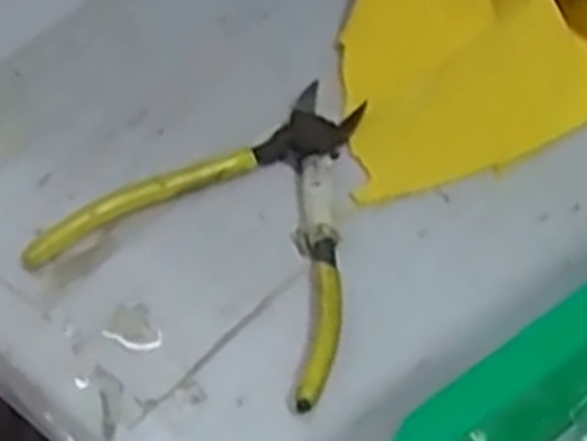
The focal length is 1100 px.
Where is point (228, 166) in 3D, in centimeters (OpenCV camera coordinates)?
(-2.8, -2.2, 46.5)

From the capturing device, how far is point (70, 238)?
445mm

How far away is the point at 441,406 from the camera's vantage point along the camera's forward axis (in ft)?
1.03

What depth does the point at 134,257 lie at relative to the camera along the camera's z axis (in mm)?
443

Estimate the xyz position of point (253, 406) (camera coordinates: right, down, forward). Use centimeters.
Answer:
(-1.5, 6.9, 40.3)

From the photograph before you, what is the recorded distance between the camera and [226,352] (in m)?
0.42

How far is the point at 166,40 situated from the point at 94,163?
0.238ft

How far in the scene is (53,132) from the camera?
48.3cm

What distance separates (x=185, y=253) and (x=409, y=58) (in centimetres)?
14.7

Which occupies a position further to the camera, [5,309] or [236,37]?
[236,37]

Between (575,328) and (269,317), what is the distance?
0.13m

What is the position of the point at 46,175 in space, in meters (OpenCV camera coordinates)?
(-0.106, -0.019, 0.472)

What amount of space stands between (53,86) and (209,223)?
10.5 cm

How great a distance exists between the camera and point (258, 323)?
0.42 metres

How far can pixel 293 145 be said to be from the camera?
47.1 centimetres

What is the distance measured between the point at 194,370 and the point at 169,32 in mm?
180

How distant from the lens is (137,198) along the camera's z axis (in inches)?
17.88

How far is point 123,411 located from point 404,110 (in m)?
0.20

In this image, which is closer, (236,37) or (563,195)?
(563,195)

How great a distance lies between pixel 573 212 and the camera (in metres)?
0.46
